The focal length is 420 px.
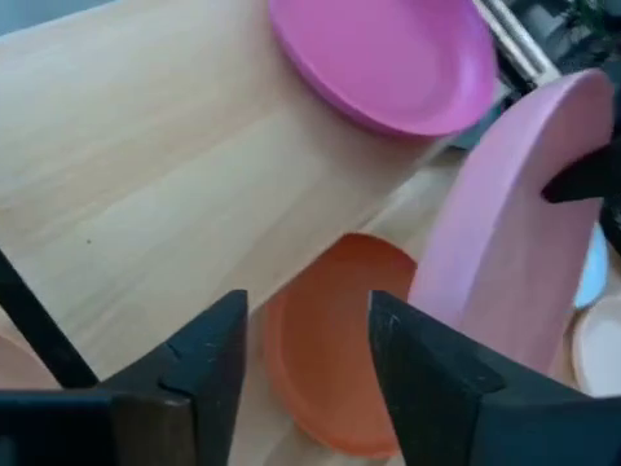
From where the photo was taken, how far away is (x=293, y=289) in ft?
1.249

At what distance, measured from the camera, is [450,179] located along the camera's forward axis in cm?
54.7

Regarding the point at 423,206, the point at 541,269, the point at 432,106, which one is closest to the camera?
the point at 541,269

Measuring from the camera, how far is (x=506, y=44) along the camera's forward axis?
2.206ft

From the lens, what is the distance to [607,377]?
55.6 cm

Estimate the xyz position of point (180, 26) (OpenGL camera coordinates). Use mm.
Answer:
(-82, 129, -256)

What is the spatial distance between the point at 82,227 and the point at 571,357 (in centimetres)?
57.4

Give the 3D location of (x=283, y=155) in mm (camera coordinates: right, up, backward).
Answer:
(-17, 48, -264)

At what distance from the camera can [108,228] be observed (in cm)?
20.3

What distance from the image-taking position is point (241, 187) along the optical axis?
0.800ft

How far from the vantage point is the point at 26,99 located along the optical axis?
0.665 feet

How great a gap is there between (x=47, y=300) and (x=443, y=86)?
12.33 inches

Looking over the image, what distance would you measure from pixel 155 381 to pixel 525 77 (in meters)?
0.745

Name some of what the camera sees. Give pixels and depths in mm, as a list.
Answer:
- pink plate (519, 246): 256 mm

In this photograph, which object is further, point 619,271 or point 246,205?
point 619,271

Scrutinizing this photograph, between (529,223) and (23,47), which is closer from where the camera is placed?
(23,47)

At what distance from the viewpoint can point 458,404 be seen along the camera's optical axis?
66mm

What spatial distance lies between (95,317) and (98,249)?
1.32 inches
